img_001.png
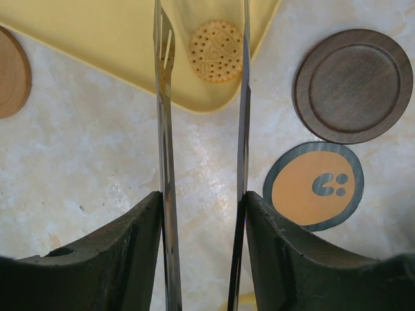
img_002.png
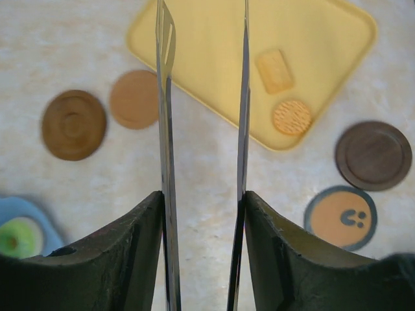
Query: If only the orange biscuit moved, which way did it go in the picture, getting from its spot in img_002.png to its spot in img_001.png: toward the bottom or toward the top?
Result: toward the top
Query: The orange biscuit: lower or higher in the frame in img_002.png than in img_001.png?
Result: lower
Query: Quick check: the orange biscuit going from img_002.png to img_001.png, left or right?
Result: left
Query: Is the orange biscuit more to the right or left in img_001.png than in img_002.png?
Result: left
